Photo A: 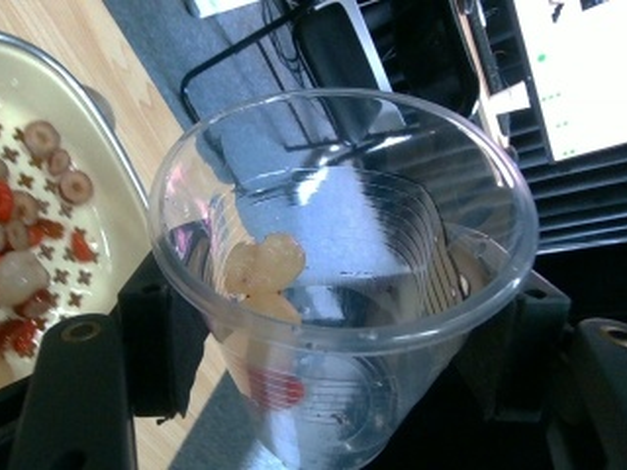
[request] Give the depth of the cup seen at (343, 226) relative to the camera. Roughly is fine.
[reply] Looks like 14 centimeters.
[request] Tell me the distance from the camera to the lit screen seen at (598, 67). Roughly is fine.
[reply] It's about 153 centimeters away.
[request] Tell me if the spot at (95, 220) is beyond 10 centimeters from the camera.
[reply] yes
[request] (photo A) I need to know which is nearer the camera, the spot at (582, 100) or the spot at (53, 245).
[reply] Should be the spot at (53, 245).
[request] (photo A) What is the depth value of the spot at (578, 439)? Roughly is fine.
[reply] 7 centimeters.
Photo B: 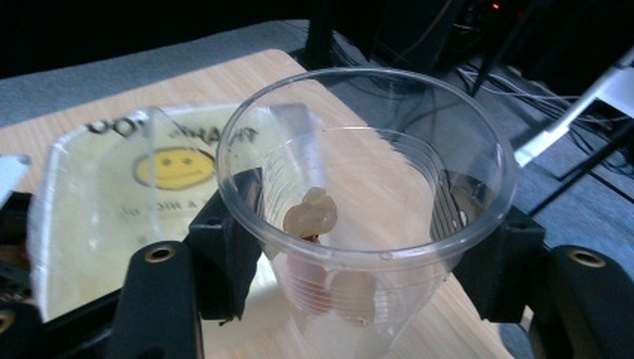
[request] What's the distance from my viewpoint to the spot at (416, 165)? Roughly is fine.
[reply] Estimated at 13 centimeters.
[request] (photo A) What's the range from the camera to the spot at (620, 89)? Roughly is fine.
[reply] Around 153 centimeters.
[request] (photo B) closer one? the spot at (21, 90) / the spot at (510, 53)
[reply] The spot at (21, 90) is in front.
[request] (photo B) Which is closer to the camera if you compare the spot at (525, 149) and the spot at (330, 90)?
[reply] The spot at (330, 90) is nearer.
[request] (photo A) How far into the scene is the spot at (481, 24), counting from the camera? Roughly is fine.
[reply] Its depth is about 144 centimeters.
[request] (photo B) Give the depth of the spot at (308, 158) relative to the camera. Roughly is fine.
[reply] It's 13 centimeters away.
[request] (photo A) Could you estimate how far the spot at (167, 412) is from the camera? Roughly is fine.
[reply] I'd say 8 centimeters.
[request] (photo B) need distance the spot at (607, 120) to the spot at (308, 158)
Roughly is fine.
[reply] 211 centimeters or so.
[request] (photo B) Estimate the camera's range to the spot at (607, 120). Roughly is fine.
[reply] I'd estimate 162 centimeters.
